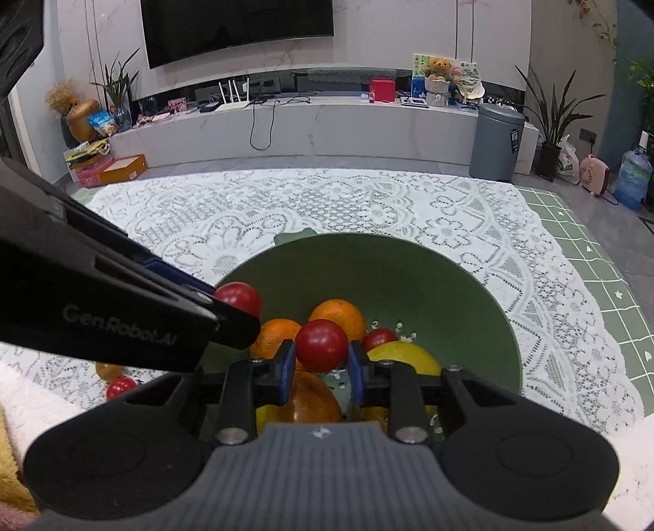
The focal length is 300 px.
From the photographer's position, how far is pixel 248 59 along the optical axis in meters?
1.479

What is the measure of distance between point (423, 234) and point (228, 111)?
1578 mm

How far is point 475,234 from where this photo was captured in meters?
0.364

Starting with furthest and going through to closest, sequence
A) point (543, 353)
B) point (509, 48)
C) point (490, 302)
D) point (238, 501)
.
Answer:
point (509, 48) → point (543, 353) → point (490, 302) → point (238, 501)

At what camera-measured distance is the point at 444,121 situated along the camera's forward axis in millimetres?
1388

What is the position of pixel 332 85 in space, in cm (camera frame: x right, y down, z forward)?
(6.2, -116.2, 162.2)

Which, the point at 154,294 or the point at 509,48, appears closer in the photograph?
the point at 154,294

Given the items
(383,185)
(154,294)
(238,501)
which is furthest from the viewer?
(383,185)

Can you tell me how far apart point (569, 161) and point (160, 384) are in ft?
7.181

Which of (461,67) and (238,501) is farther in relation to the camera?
(461,67)

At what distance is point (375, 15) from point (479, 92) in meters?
0.733

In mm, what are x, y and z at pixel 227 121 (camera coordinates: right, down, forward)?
(-541, -881, 1541)

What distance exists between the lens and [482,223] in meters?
0.382

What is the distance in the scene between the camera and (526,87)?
51.62 inches

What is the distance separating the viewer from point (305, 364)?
0.473 feet

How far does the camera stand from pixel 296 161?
62.77 inches

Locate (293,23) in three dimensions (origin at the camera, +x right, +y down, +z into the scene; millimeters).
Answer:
(-159, -1380, 1249)

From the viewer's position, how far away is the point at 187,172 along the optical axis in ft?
5.355

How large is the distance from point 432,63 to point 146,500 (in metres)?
1.912

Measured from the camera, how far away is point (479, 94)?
136.7 cm

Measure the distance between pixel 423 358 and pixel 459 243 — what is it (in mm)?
227

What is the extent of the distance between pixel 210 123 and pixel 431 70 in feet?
4.315

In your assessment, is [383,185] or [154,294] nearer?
[154,294]
